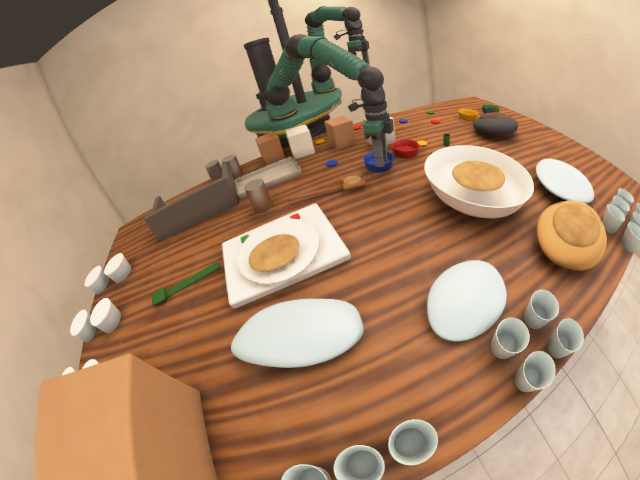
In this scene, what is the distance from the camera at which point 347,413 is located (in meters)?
0.358

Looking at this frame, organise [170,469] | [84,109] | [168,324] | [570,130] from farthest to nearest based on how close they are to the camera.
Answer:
[84,109], [570,130], [168,324], [170,469]

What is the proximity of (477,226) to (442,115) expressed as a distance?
0.839 meters

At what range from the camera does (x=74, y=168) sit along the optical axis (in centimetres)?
155.3

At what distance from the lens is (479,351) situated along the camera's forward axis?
37.0 centimetres

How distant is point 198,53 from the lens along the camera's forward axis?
1646mm

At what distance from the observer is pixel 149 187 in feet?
7.224

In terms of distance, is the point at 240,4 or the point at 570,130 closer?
the point at 570,130

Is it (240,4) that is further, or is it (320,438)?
(240,4)

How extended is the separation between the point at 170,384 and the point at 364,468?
1.129 feet

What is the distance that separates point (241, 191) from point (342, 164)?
39.2 centimetres

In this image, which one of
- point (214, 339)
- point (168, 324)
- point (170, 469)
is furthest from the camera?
point (168, 324)

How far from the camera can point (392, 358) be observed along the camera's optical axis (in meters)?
0.410

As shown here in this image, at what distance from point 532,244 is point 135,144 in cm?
281.7

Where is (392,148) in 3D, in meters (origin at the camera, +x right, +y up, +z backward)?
(0.264, 0.333, -0.876)

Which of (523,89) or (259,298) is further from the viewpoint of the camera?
(523,89)

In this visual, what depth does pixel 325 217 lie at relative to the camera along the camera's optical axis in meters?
0.683

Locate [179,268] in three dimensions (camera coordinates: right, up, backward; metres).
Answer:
(-0.430, -0.087, -0.709)

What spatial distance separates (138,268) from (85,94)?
2.125m

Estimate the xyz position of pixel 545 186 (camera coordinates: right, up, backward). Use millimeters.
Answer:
(673, 160, -554)

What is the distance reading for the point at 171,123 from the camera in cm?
193.7

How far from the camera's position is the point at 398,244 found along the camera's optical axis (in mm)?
593

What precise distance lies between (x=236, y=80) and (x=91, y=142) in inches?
60.64
